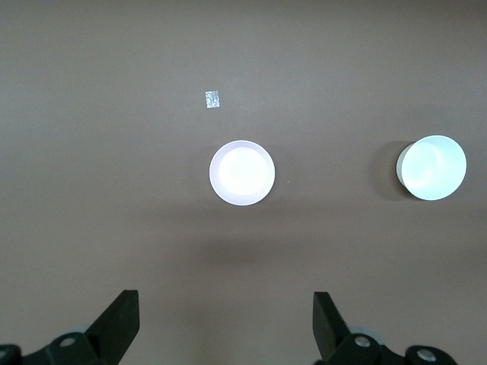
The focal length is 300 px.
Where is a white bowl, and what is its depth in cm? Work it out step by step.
Position in the image: (431, 163)
Endpoints: (409, 190), (456, 143)
Span in the image = √((456 − 409)² + (190 − 143)²) = 66 px
Actual span ≈ 11.5 cm
Depth = focal length × actual span ÷ span in the image = 300 × 11.5 ÷ 66 = 52.3 cm
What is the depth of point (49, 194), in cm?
59.0
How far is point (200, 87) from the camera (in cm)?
55.3
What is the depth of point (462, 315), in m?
0.61
